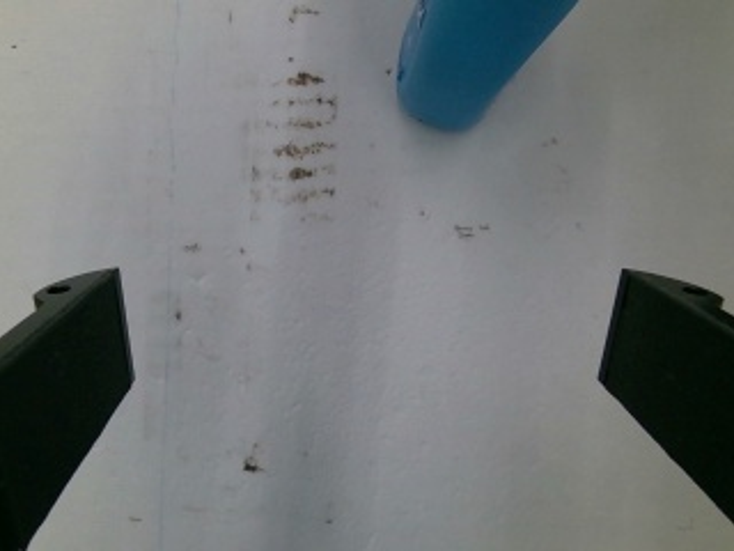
The camera is separated from point (505, 125) by 240mm.
From the lens, point (682, 150) is about 247mm away.
The distance from the camera to point (384, 357) is 229mm.
The distance between the lens and point (611, 198) is 242mm.
From the lens, point (81, 510) is about 214mm away.
Going straight from point (384, 357) to point (682, 150) covers 170mm.
Along the camera's viewing axis, point (567, 260) is 239mm out.
